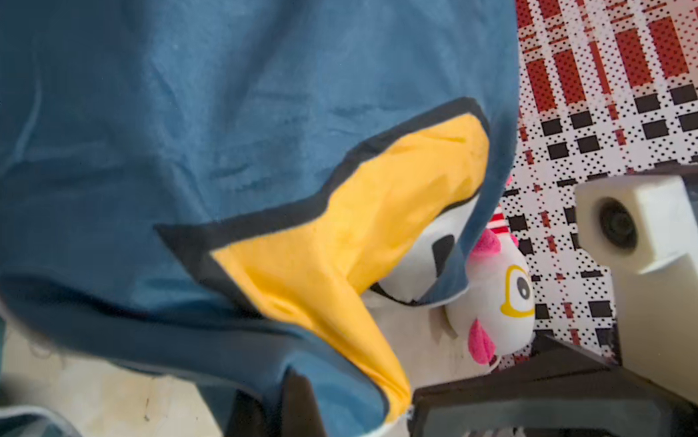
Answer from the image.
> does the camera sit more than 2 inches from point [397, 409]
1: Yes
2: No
1
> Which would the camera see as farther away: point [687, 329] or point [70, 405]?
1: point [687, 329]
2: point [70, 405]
1
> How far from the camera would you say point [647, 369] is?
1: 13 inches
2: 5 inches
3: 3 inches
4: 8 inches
4
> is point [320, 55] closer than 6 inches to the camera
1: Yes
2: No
1
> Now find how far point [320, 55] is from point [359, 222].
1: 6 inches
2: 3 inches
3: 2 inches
3
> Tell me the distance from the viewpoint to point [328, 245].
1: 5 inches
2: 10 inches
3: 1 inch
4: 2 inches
1
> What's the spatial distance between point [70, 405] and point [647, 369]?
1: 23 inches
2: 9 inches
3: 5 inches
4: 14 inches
2
